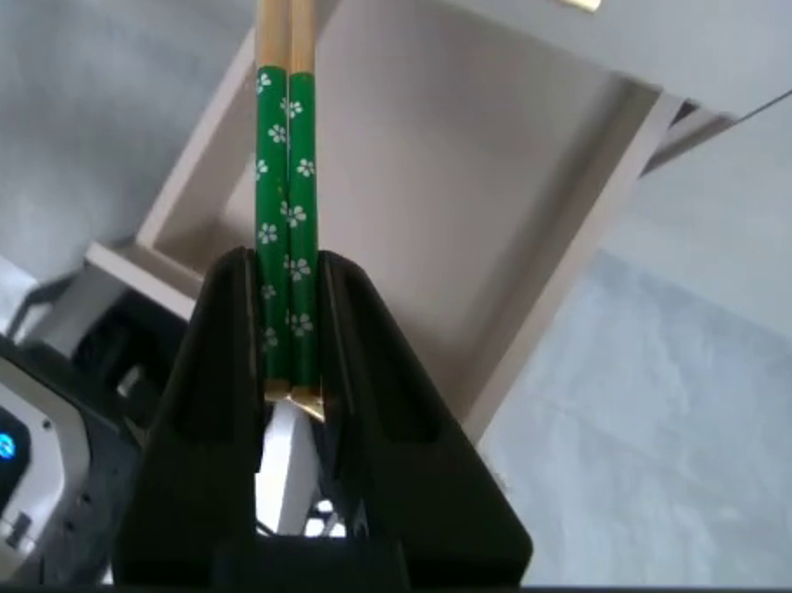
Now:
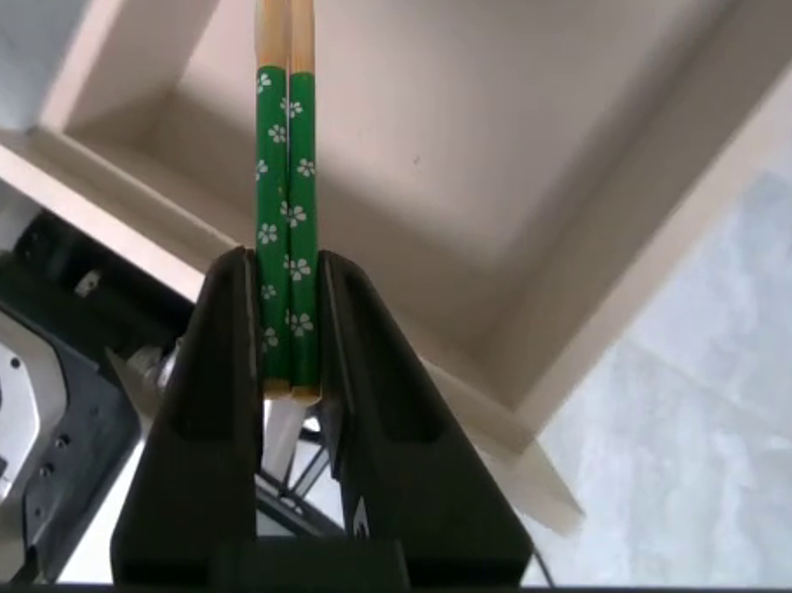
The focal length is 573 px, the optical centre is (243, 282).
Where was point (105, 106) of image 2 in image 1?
[177, 232]
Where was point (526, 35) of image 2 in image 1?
[460, 185]
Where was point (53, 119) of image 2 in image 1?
[147, 236]
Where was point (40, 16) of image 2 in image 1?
[98, 169]
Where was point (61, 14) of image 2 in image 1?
[115, 168]
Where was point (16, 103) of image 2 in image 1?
[73, 235]
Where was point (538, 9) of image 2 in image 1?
[466, 169]
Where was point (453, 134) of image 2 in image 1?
[417, 251]
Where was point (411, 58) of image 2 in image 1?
[384, 200]
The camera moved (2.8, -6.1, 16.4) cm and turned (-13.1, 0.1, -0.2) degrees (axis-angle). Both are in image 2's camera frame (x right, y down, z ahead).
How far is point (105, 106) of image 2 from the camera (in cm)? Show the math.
Match in image 1: (177, 232)
Lens distortion: small
With the camera's turn undone = (177, 232) rotated by (13.1, -0.1, 0.2) degrees = (173, 95)
Shift in x = 173 - 105 = 68 px
Pixels from centre = 173 - 243 = -70 px
Depth = (focal length × move right - pixels from centre × move ahead) / shift = (573 × 2.8 - (-70) × 16.4) / 68 = (1604.4 - (-1148)) / 68 = 2752.4 / 68 = 40.5 cm
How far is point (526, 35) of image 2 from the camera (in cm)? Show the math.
Match in image 1: (460, 185)
Lens distortion: small
With the camera's turn undone = (460, 185) rotated by (13.1, -0.1, 0.2) degrees = (474, 43)
Shift in x = 474 - 526 = -52 px
Pixels from centre = 474 - 243 = 231 px
Depth = (focal length × move right - pixels from centre × move ahead) / shift = (573 × 2.8 - 231 × 16.4) / (-52) = (1604.4 - 3788.4) / (-52) = -2184 / (-52) = 42.0 cm
